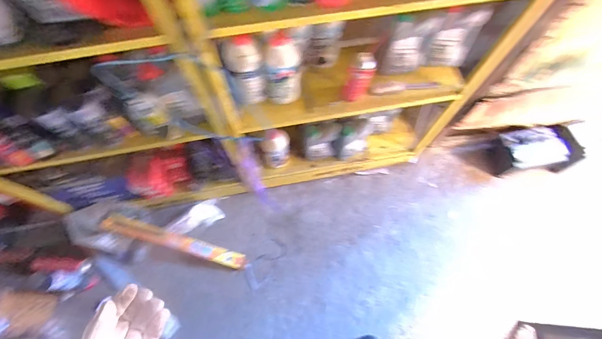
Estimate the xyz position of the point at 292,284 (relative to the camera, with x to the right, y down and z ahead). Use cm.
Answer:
(-3.5, 50.0, 133.5)

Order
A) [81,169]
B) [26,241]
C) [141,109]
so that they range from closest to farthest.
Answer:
1. [141,109]
2. [81,169]
3. [26,241]

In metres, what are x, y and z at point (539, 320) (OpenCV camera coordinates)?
(0.911, 0.577, 1.173)

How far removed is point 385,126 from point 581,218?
789mm

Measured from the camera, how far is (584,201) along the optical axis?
1.155 m

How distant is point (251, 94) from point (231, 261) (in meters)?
0.717

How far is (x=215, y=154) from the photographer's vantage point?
4.080ft

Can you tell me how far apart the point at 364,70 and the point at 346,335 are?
3.368 ft

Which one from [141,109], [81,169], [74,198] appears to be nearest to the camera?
[141,109]

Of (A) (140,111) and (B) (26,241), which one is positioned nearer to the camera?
(A) (140,111)

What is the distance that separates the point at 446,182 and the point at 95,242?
152.1cm

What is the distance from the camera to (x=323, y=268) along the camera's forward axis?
1.323m

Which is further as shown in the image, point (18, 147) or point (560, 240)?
point (560, 240)

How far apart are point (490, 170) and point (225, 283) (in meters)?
1.271

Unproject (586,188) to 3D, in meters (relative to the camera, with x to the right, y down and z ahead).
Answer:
(1.108, 0.072, 1.192)

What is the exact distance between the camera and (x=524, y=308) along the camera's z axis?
123.9 cm

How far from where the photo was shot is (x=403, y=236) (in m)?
1.325

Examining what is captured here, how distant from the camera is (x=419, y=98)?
982 millimetres

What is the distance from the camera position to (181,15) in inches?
22.48

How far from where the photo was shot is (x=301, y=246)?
53.86 inches

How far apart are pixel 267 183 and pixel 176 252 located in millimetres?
484

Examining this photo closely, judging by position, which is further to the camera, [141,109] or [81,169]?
[81,169]

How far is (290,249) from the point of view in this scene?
137.3 cm
